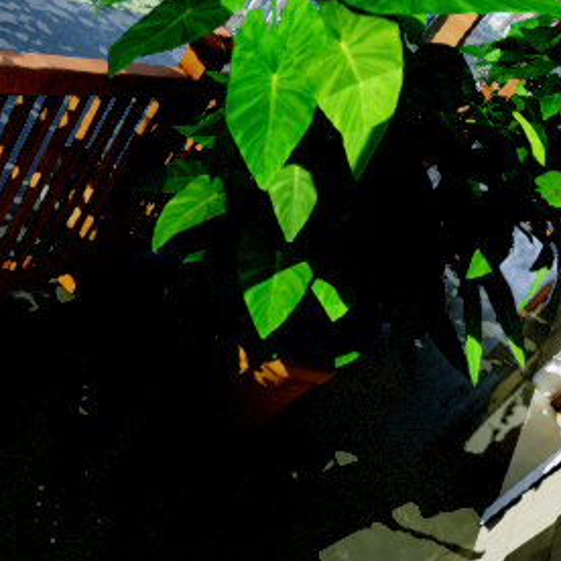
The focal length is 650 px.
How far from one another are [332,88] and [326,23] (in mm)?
145

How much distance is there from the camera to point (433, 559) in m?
2.46

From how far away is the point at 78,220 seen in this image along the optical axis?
2101 millimetres

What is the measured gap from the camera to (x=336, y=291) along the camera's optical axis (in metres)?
1.60

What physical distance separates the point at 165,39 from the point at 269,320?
654mm

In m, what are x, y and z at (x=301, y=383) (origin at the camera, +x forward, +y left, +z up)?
(2.18, -0.08, -0.33)

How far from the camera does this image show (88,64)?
63.3 inches

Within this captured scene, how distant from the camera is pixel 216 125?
1666mm

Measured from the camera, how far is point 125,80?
5.56ft

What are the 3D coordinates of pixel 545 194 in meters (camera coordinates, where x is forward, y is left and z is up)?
(1.71, -0.72, 0.24)

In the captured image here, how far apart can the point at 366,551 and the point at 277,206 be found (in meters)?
1.41

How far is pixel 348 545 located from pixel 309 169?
55.6 inches

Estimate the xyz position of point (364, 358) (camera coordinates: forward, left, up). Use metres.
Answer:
(3.21, -0.42, -0.37)

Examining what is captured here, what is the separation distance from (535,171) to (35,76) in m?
1.24

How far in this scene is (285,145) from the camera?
3.51 feet

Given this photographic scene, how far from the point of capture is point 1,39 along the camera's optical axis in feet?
14.8

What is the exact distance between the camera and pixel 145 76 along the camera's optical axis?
1752 mm
